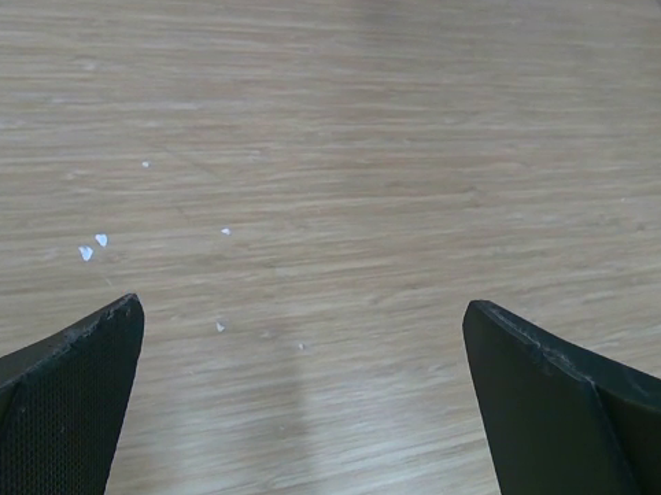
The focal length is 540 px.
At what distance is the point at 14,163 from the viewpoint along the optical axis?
279 millimetres

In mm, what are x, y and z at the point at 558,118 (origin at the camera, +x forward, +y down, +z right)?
(421, -101, 178)

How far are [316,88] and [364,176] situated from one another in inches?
2.75

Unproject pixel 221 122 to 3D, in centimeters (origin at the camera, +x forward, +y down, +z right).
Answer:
(32.8, -7.6, -6.7)

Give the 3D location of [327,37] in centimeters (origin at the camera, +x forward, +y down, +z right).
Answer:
(38.0, -14.8, -0.3)

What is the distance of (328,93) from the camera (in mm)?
361

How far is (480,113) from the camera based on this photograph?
397 millimetres

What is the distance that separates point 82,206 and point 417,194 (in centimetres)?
20.1

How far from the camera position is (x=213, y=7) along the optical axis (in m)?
0.359

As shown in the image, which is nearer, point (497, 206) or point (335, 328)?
point (335, 328)

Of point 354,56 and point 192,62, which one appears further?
point 354,56

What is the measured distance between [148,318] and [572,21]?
1.432 feet

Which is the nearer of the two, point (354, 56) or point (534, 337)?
point (534, 337)

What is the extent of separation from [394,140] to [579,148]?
15.8 cm

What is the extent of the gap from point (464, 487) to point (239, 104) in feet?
0.846

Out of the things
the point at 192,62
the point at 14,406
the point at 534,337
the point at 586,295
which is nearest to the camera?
the point at 14,406

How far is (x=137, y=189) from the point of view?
0.295 meters

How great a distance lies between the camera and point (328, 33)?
38.1cm

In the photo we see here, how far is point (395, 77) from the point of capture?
0.385 meters

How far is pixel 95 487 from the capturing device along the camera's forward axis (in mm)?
115

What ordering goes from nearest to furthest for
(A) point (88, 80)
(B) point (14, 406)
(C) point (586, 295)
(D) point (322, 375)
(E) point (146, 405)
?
1. (B) point (14, 406)
2. (E) point (146, 405)
3. (D) point (322, 375)
4. (A) point (88, 80)
5. (C) point (586, 295)

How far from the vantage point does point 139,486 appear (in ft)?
0.794
